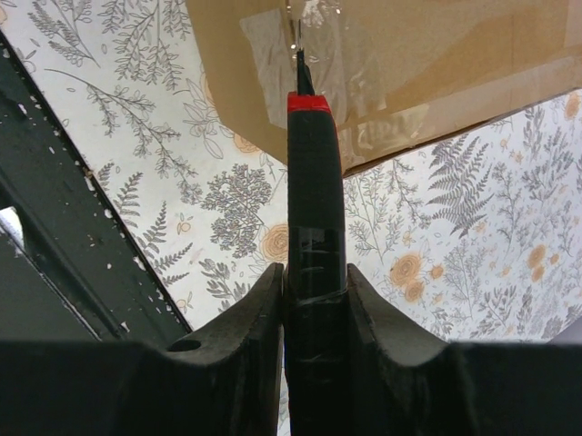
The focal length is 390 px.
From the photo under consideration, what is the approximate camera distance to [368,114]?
170 millimetres

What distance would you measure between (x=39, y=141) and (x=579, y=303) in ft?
2.846

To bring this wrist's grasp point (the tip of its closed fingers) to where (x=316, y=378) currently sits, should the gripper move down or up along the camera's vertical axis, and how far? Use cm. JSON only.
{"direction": "down", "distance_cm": 2.2}

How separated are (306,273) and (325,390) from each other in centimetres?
3.1

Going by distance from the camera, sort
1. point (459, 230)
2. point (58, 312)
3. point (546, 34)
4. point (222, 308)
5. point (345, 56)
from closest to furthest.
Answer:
point (345, 56), point (546, 34), point (58, 312), point (222, 308), point (459, 230)

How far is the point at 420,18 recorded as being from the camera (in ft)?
0.536

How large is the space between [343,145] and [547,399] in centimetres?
14.8

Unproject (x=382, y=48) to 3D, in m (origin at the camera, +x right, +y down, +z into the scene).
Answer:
(0.038, -0.070, 0.161)

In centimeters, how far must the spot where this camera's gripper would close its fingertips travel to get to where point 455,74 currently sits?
11.6

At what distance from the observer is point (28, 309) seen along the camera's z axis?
0.297 m

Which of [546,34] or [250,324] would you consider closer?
[250,324]

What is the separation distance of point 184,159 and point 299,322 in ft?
0.748

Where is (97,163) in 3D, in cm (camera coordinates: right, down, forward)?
(-13.4, -3.8, 28.2)

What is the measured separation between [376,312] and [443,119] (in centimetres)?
13.2

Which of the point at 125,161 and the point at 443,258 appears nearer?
the point at 125,161

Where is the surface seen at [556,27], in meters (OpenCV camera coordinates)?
(0.138, -0.100, 0.196)

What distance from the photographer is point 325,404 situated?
0.336ft

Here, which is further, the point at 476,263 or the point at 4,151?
the point at 476,263

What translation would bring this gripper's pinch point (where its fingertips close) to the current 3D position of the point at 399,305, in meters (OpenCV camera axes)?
(0.127, 0.089, 0.331)

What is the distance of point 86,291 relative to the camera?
1.024 ft

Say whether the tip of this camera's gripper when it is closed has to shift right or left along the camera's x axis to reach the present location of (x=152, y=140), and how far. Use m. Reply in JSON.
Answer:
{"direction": "left", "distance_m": 0.109}

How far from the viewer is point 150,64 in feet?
0.892

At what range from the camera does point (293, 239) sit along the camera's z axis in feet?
0.357

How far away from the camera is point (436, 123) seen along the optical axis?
7.39 inches

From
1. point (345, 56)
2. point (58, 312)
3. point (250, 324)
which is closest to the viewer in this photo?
point (250, 324)

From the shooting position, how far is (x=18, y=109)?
252mm

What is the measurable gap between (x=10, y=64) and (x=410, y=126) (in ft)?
0.773
